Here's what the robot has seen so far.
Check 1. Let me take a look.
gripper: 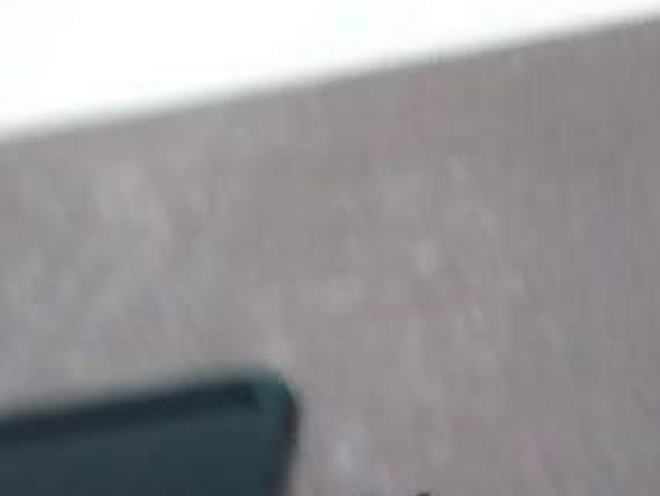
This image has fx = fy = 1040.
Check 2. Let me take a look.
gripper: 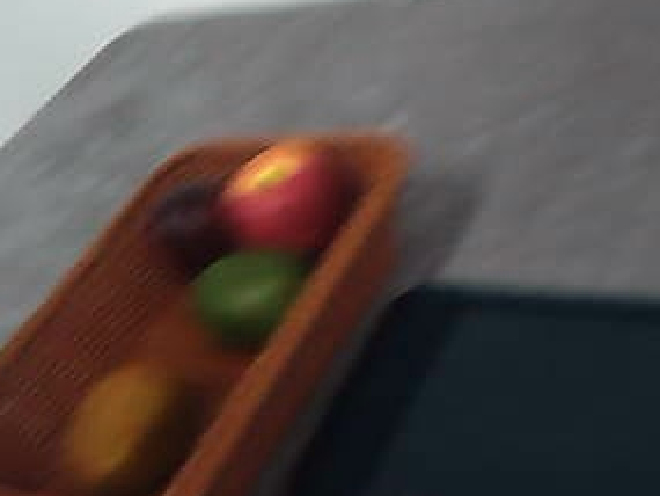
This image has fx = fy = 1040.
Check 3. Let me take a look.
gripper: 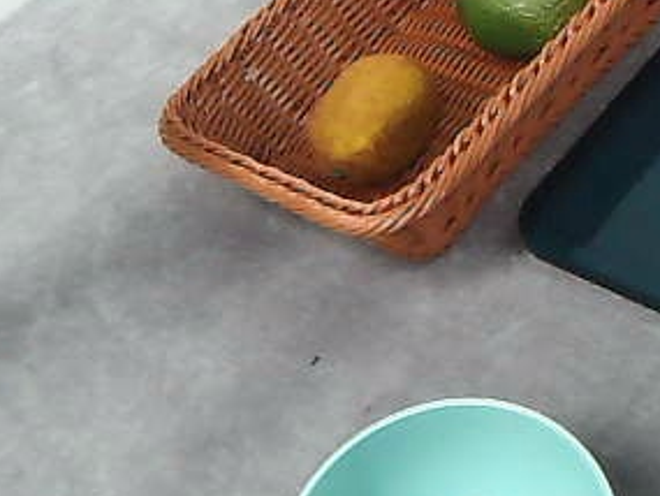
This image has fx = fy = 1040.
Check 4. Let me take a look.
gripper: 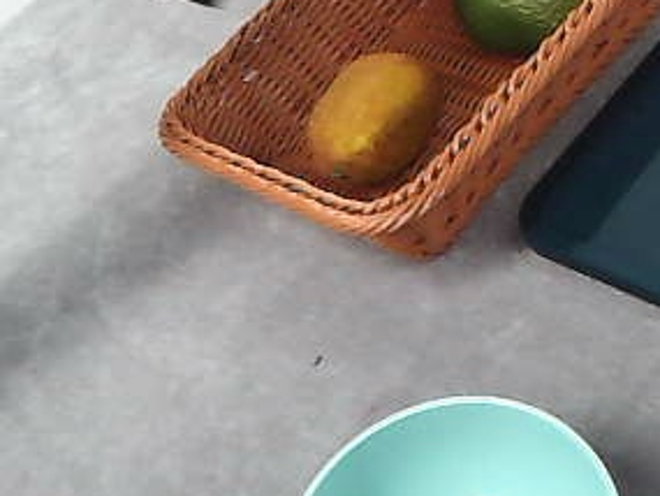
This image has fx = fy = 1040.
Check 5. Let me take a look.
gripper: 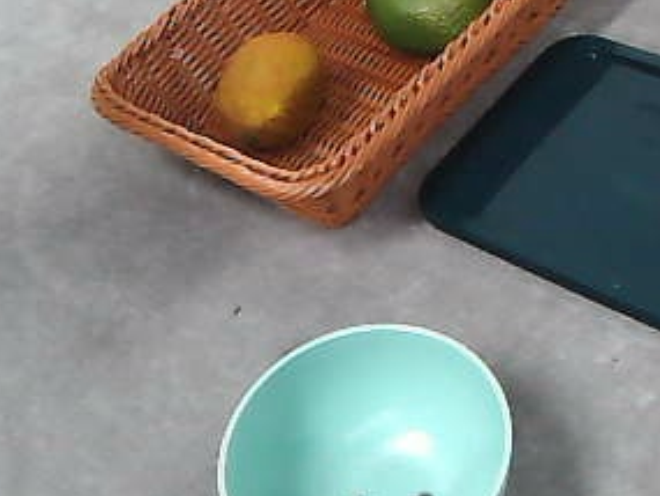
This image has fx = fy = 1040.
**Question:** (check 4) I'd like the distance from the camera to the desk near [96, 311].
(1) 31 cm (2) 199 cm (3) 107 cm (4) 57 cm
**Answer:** 4

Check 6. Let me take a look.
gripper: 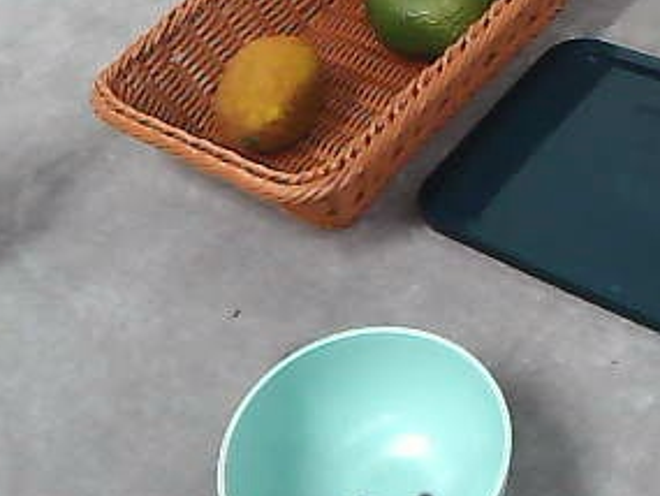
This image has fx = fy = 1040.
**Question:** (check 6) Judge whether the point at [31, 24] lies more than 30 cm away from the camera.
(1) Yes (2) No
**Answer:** 1

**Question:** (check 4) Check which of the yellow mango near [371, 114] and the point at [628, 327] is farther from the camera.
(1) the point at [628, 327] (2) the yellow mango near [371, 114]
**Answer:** 2

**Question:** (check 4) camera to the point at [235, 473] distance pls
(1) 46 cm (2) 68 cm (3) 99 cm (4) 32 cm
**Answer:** 1

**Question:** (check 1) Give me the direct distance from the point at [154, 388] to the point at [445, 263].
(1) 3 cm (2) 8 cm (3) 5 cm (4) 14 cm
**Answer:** 4

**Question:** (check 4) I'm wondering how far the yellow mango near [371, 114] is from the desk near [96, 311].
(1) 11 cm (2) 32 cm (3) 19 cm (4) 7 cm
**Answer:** 3

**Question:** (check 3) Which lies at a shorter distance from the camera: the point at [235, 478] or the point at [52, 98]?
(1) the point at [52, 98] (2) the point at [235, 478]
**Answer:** 2

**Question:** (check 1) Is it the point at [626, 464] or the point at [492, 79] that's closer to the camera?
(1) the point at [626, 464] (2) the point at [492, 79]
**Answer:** 1

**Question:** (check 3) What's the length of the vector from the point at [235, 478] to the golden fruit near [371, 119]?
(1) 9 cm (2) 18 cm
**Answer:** 2

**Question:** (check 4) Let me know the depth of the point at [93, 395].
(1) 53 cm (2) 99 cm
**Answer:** 1

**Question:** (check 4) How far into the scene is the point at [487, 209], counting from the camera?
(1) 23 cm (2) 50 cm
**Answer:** 2

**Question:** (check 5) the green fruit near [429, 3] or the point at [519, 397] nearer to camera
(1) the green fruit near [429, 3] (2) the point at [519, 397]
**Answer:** 2

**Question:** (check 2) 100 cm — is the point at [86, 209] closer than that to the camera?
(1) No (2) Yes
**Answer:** 2

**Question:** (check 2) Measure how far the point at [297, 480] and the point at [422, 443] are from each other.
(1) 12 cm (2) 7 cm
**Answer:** 2

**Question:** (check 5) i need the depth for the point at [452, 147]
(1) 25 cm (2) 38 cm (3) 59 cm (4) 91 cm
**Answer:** 3

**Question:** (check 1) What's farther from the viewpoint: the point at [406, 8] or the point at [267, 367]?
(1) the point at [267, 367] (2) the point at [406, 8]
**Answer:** 2

